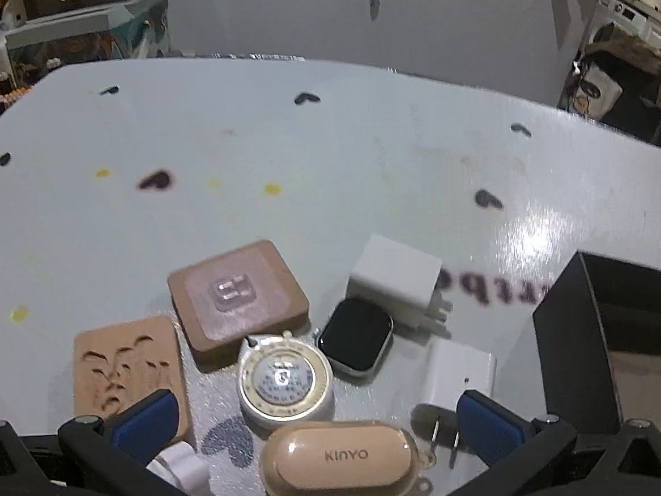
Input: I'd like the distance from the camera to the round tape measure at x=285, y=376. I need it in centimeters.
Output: 21.8cm
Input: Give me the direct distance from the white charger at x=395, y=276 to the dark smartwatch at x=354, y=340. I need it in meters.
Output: 0.046m
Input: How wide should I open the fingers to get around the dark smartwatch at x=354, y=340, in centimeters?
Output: 3.8cm
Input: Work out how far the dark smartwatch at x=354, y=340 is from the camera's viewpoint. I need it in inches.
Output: 9.5in
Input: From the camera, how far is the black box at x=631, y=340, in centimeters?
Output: 25.9cm
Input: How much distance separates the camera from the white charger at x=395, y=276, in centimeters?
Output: 24.9cm
